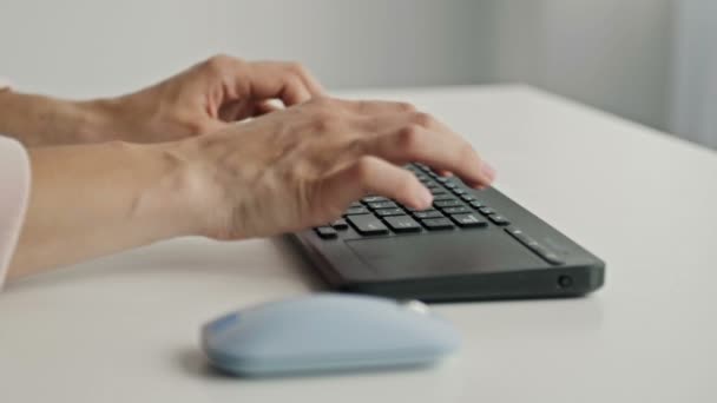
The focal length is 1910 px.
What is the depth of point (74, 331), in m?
0.834
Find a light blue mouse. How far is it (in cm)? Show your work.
Location: (327, 336)
Edges: (202, 341), (454, 331)
Span in the image = √((454 − 202)² + (341 − 331)²) = 252 px
Physical span ≈ 10.1 cm
Distance = focal length × physical span ÷ span in the image = 1910 × 10.1 ÷ 252 = 76.6 cm
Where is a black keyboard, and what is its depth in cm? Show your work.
Location: (413, 219)
Edges: (314, 229), (502, 215)
Span in the image = √((502 − 314)² + (229 − 215)²) = 189 px
Physical span ≈ 9.6 cm
Distance = focal length × physical span ÷ span in the image = 1910 × 9.6 ÷ 189 = 97.0 cm
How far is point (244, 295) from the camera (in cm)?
88.6
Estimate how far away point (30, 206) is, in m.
0.885
